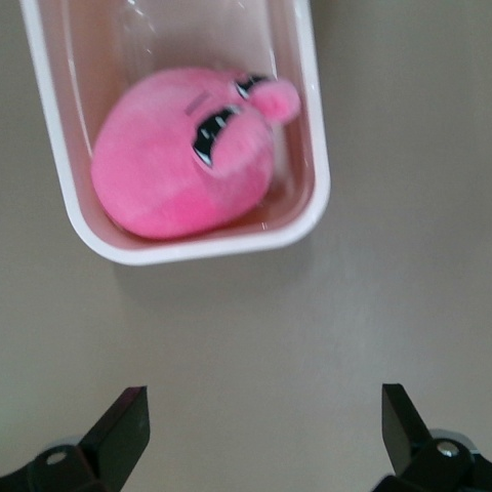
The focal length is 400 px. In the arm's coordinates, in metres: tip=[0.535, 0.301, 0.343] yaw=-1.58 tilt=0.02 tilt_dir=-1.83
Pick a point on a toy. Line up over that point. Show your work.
Toy: pixel (182, 164)
Going straight down, the gripper lands at: (275, 262)
Gap right in the picture ~ -0.076 m
Gap up in the picture ~ 0.109 m
Picture right, in the arm's axes = (cos(yaw), sin(yaw)) = (cos(-1.58), sin(-1.58)) = (-0.009, -1.000)
Picture up, in the arm's axes = (-sin(yaw), cos(yaw)) = (1.000, -0.009)
Move = gap right * picture right + gap up * picture up = -0.076 * (-0.009, -1.000) + 0.109 * (1.000, -0.009) = (0.110, 0.075) m
Target = tip + move = (0.535, 0.301) + (0.110, 0.075) = (0.645, 0.376) m
Length of the move = sqrt(0.110**2 + 0.075**2) = 0.133 m
Lined up before moving (within 0.02 m)? 0.133 >= 0.02, so no
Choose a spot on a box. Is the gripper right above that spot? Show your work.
Box: pixel (91, 46)
Going straight down, the gripper lands at: (275, 262)
Gap right in the picture ~ -0.187 m
Gap up in the picture ~ 0.240 m
Picture right, in the arm's axes = (cos(yaw), sin(yaw)) = (cos(-1.58), sin(-1.58)) = (-0.009, -1.000)
Picture up, in the arm's axes = (-sin(yaw), cos(yaw)) = (1.000, -0.009)
Move = gap right * picture right + gap up * picture up = -0.187 * (-0.009, -1.000) + 0.240 * (1.000, -0.009) = (0.242, 0.185) m
Target = tip + move = (0.535, 0.301) + (0.242, 0.185) = (0.777, 0.486) m
Length of the move = sqrt(0.242**2 + 0.185**2) = 0.305 m
Lined up (within 0.02 m)? 0.305 >= 0.02, so no
